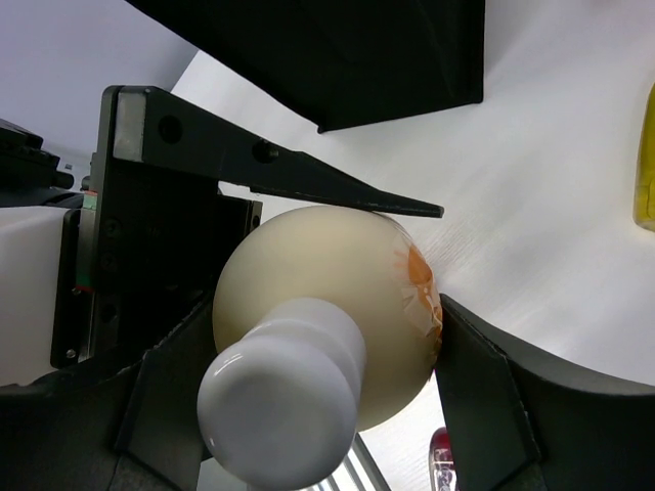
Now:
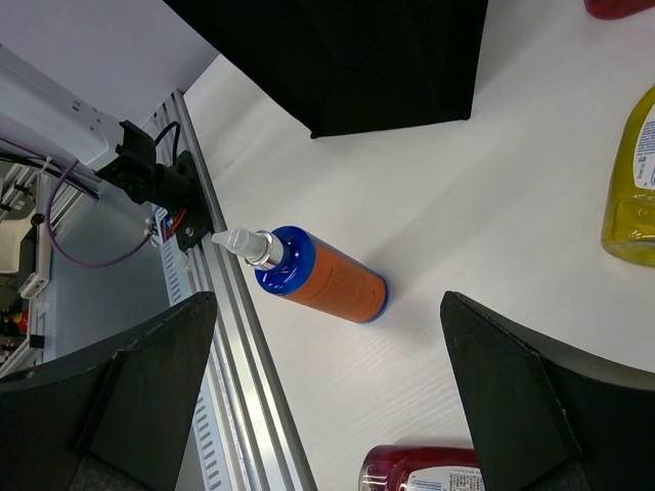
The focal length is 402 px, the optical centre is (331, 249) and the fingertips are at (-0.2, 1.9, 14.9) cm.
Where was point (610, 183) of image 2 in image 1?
[638, 160]
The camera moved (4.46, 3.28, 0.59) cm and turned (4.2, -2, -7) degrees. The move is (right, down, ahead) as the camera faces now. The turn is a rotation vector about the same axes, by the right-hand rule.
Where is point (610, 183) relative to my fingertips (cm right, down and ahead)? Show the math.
Match in image 1: (638, 160)
Lens distortion: small
With the camera's turn undone = (638, 160) rotated by (-4.2, 2, 7) degrees = (665, 228)
Disparity in x = 665 - 610 = 55 px
Pixels from centre = 665 - 331 = 334 px
Depth = (focal length * move right - pixels from centre * move ahead) / disparity = (402 * 4.46 - 334 * 0.59) / 55 = (1792.92 - 197.06) / 55 = 1595.86 / 55 = 29.0 cm
Right of the camera ≈ 20.4 cm
Down from the camera ≈ -4.8 cm
Offset = (right, down, depth) - fingertips = (20.4, -4.8, 29.0) - (-0.2, 1.9, 14.9) = (20.6, -6.7, 14.1) cm
Is that point where the fingertips would close? no
